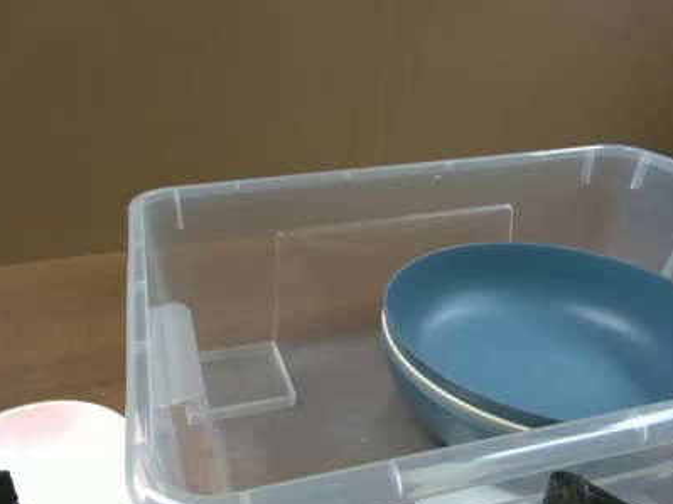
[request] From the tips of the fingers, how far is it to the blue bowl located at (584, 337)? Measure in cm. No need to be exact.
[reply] ~35 cm
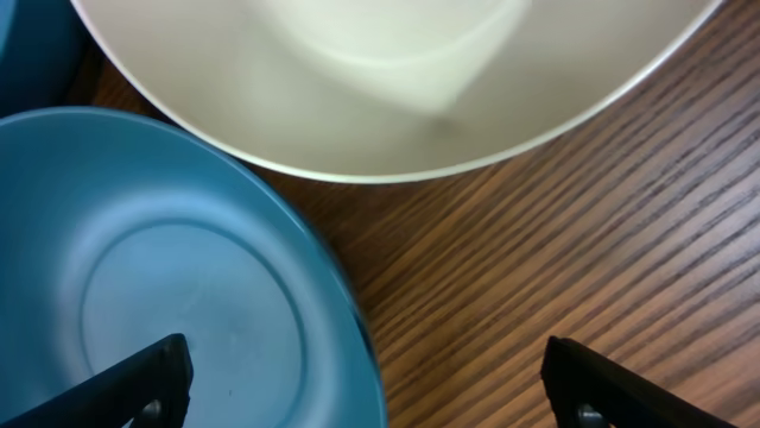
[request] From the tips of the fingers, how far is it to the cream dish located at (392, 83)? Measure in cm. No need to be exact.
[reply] ~10 cm
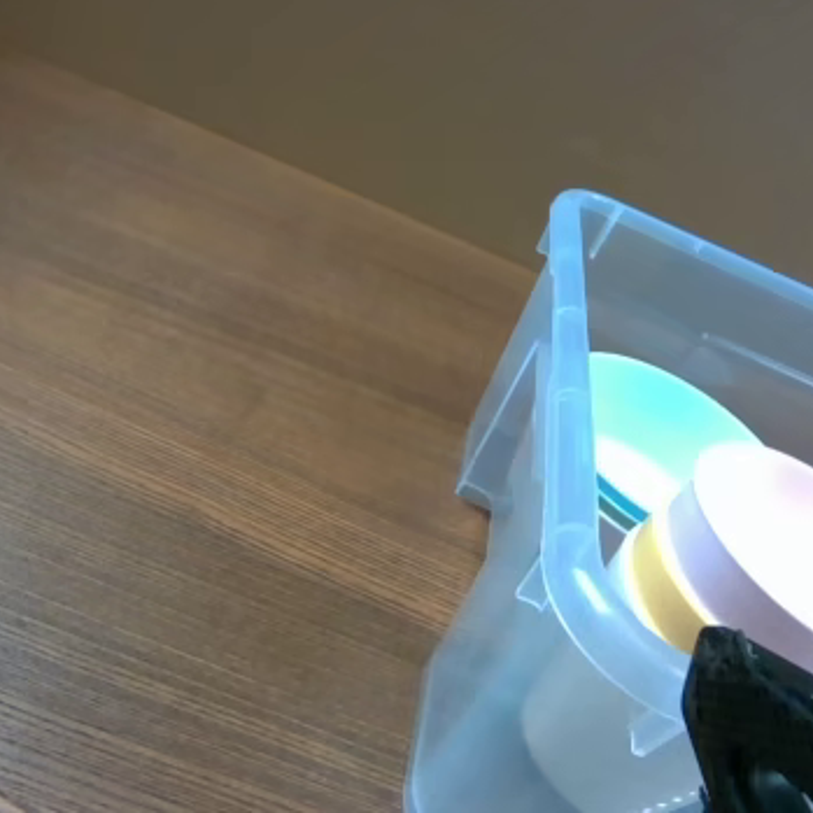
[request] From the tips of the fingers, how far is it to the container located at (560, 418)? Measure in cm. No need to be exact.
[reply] ~13 cm
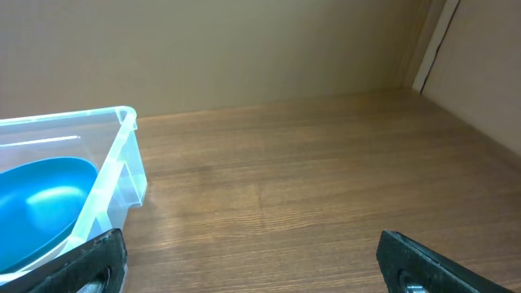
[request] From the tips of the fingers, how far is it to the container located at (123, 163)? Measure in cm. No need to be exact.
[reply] ~31 cm
